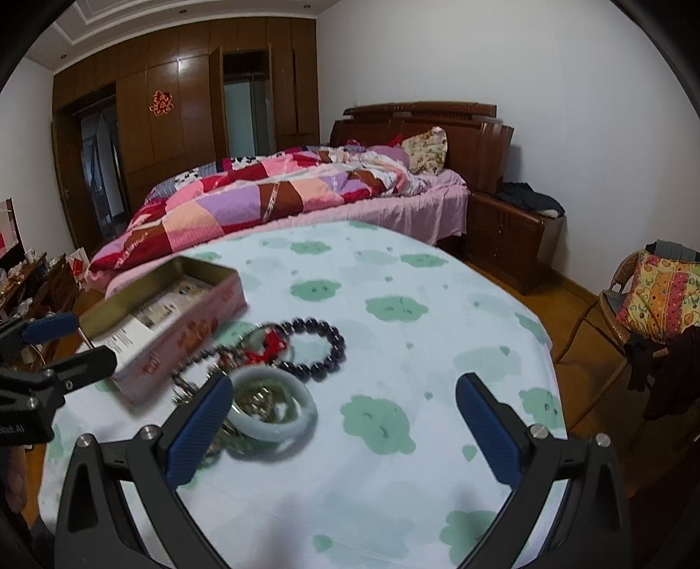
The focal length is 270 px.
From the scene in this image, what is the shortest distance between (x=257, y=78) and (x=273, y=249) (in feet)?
12.81

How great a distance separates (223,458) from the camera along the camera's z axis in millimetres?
161

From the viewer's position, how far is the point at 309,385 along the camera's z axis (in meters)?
0.22

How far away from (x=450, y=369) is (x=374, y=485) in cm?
12.5

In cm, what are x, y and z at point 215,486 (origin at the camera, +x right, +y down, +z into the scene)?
(-9.0, 13.3, 14.0)

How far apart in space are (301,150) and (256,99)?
1895 millimetres

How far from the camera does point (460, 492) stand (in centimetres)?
13.1

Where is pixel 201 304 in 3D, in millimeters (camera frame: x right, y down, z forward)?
(-148, 6, 257)

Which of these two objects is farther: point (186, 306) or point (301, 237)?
point (301, 237)

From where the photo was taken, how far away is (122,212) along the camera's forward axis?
10.739 feet

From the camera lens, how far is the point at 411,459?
158mm

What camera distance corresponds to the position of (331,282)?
1.159ft

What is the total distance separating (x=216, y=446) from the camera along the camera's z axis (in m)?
0.17

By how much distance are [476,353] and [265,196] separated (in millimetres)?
978

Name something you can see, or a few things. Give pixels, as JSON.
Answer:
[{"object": "tin", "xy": [175, 315]}, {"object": "jade bangle", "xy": [274, 409]}, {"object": "dark bracelet", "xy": [315, 348]}, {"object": "cushion", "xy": [656, 298]}]

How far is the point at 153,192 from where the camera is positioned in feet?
4.96

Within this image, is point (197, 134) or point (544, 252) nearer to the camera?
point (544, 252)

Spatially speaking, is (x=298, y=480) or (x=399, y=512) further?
(x=298, y=480)
